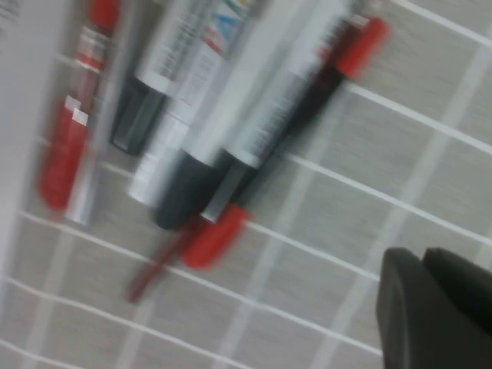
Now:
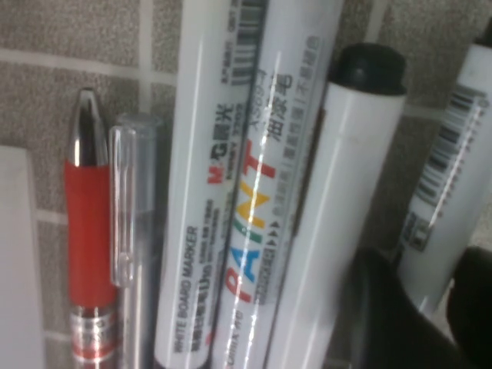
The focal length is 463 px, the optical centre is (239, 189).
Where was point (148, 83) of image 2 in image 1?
out of view
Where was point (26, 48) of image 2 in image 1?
out of view
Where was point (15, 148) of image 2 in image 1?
out of view
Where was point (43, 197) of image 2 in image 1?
out of view
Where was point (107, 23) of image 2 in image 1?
out of view
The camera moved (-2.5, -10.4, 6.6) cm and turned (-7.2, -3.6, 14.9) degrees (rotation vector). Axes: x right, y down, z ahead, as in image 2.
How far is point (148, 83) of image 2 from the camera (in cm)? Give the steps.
Same point in image 1: out of view, so can't triangulate
Estimated depth ≈ 11.1 cm
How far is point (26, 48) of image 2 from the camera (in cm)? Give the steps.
Same point in image 1: out of view, so can't triangulate
Estimated depth ≈ 10.8 cm
